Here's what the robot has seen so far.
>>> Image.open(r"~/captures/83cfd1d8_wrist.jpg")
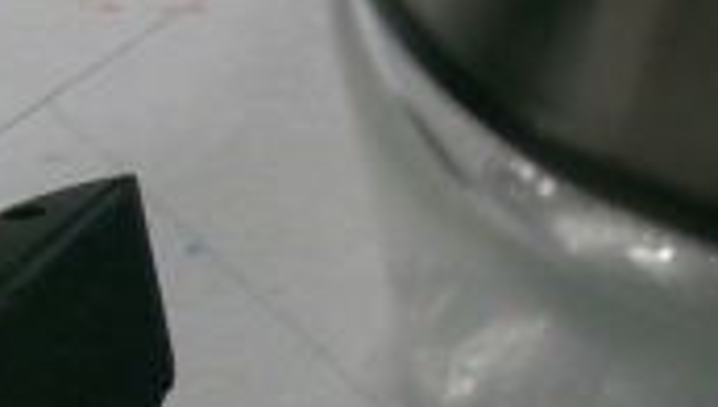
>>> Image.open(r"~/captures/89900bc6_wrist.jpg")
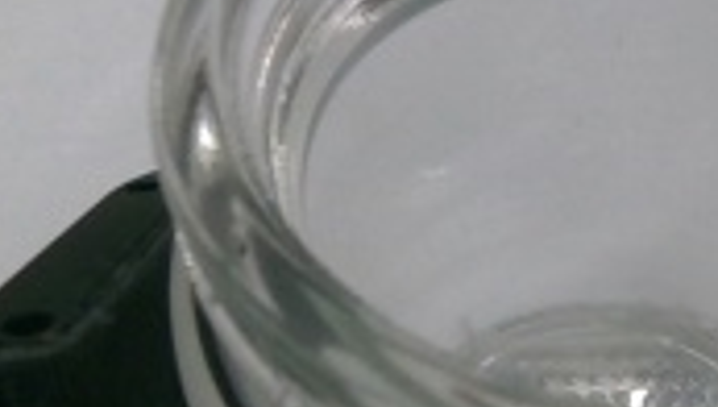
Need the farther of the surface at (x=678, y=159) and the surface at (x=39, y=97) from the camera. The surface at (x=39, y=97)
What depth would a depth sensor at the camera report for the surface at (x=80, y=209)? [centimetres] Roughly 19.1 cm
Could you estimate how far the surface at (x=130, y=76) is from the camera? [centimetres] Roughly 21.2 cm
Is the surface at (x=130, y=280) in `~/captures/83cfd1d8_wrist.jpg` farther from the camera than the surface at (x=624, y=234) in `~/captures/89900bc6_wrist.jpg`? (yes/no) No
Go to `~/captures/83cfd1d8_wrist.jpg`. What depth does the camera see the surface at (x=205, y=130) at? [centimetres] Roughly 17.3 cm
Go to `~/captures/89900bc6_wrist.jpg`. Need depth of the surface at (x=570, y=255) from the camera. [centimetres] Roughly 16.4 cm
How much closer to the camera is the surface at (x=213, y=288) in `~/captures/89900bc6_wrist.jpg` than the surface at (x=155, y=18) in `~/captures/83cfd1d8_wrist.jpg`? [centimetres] 10.3 cm
